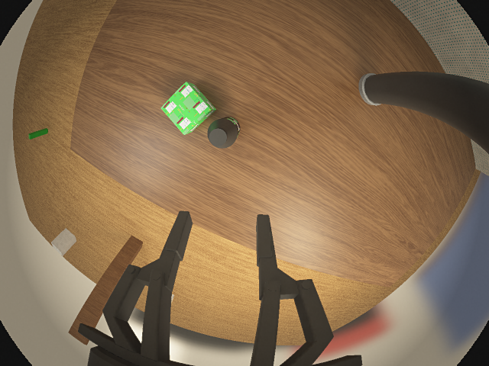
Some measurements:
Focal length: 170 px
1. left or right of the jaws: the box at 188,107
Left
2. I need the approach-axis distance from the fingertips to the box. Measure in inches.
About 11.6 inches
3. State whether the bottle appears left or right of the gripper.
Left
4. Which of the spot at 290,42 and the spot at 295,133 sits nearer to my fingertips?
The spot at 295,133
